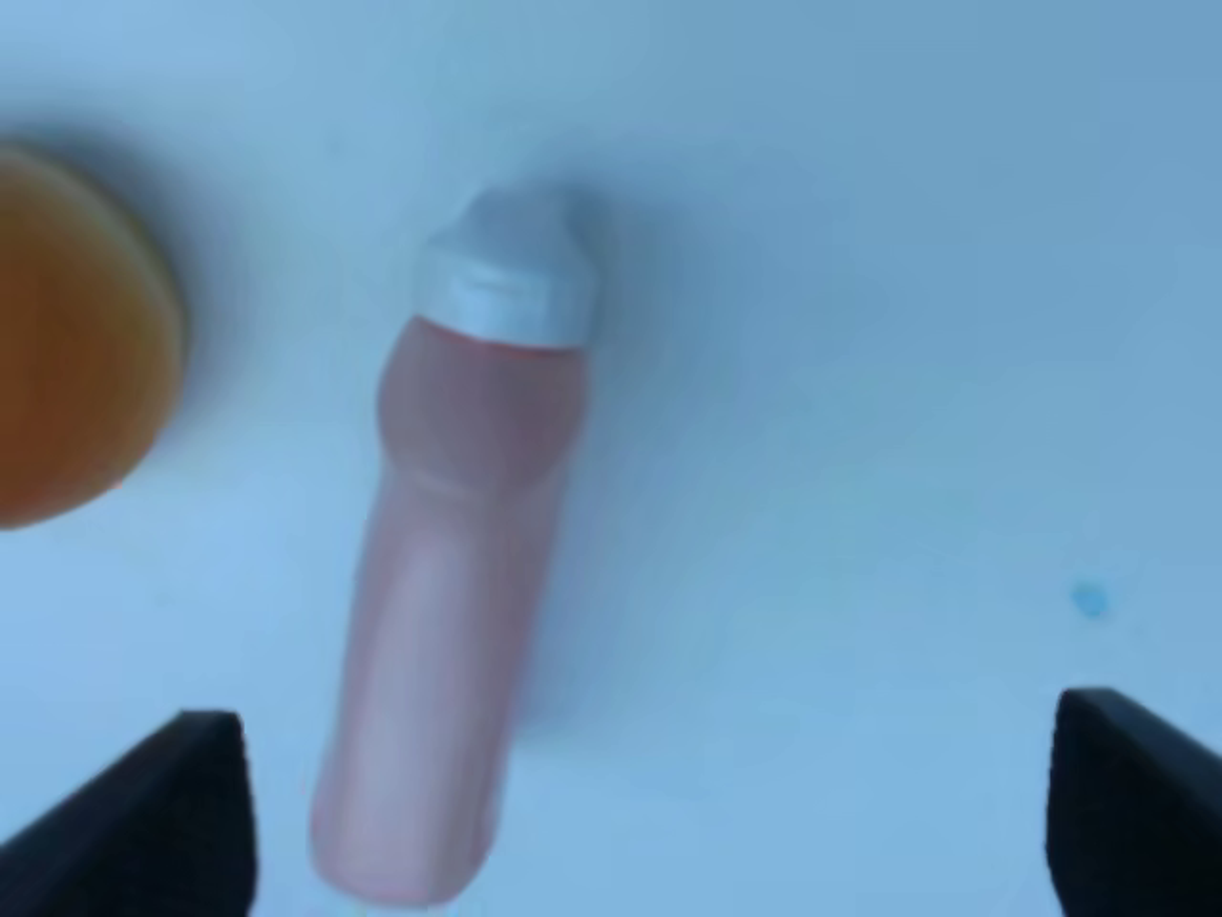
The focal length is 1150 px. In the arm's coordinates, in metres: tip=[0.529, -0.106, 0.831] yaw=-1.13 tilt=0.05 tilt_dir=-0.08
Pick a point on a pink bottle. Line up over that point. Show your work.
Pink bottle: pixel (468, 612)
Where the gripper would land: (619, 459)
Offset right in the image: about -0.024 m
Offset up in the image: about -0.009 m
Image right, in the arm's axes = (cos(yaw), sin(yaw)) = (cos(-1.13), sin(-1.13)) = (0.427, -0.904)
Image up, in the arm's axes = (-sin(yaw), cos(yaw)) = (0.904, 0.427)
Move = offset right * image right + offset up * image up = -0.024 * (0.427, -0.904) + (-0.009) * (0.904, 0.427) = (-0.018, 0.018) m
Goal = tip + move = (0.529, -0.106) + (-0.018, 0.018) = (0.511, -0.088) m
Distance to move = sqrt((-0.018)^2 + 0.018^2) = 0.025 m
Already lined up (within 0.02 m)? 0.025 >= 0.02, so no
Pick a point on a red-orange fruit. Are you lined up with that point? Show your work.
Red-orange fruit: pixel (67, 344)
Where the gripper would land: (619, 459)
Offset right in the image: about -0.079 m
Offset up in the image: about 0.031 m
Image right, in the arm's axes = (cos(yaw), sin(yaw)) = (cos(-1.13), sin(-1.13)) = (0.427, -0.904)
Image up, in the arm's axes = (-sin(yaw), cos(yaw)) = (0.904, 0.427)
Move = offset right * image right + offset up * image up = -0.079 * (0.427, -0.904) + 0.031 * (0.904, 0.427) = (-0.006, 0.085) m
Goal = tip + move = (0.529, -0.106) + (-0.006, 0.085) = (0.523, -0.021) m
Distance to move = sqrt((-0.006)^2 + 0.085^2) = 0.085 m
Lined up (within 0.02 m)? 0.085 >= 0.02, so no
